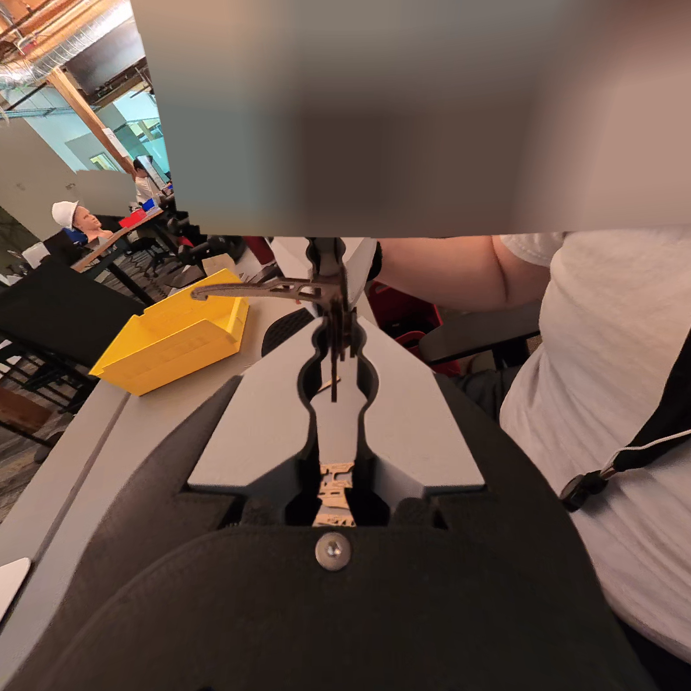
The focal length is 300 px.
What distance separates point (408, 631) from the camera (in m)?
0.042

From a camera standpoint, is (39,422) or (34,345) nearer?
(34,345)

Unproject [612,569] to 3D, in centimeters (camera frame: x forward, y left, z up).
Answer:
(23.4, -20.7, -17.3)

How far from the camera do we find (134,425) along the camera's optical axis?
577 mm

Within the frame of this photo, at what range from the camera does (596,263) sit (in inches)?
8.92

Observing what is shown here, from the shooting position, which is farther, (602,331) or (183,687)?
(602,331)

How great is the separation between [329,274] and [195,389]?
52.2 cm

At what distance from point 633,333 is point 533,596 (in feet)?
0.749

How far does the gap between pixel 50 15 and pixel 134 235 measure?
308.0 cm

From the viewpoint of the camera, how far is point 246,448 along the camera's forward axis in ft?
0.236

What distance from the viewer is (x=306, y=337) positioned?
114 mm

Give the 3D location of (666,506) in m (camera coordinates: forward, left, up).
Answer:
(0.191, -0.203, -0.102)

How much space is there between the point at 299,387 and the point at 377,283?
3.365ft

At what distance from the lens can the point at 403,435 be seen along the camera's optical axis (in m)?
0.075

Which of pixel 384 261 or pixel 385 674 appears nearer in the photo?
pixel 385 674

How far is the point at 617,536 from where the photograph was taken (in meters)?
0.225

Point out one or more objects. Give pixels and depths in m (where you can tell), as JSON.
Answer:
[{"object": "lever", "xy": [257, 291], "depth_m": 0.146}, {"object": "yellow bin", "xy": [173, 335]}]

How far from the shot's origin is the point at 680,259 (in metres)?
0.176
